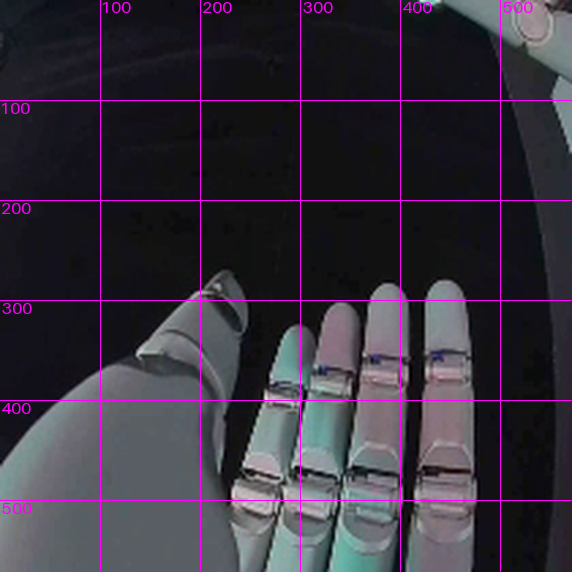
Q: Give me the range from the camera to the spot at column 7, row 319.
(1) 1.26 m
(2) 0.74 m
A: (2)
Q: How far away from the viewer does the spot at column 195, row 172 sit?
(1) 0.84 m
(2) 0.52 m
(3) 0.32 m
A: (1)
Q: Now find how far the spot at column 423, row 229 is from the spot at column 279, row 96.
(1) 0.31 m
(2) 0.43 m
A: (2)
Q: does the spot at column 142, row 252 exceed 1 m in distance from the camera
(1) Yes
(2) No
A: (2)
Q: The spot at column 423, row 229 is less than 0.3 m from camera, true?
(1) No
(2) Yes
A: (1)
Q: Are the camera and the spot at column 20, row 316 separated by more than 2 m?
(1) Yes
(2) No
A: (2)
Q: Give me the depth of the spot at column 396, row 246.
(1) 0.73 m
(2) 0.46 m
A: (1)
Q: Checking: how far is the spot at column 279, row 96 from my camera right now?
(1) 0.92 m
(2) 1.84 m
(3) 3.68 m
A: (1)
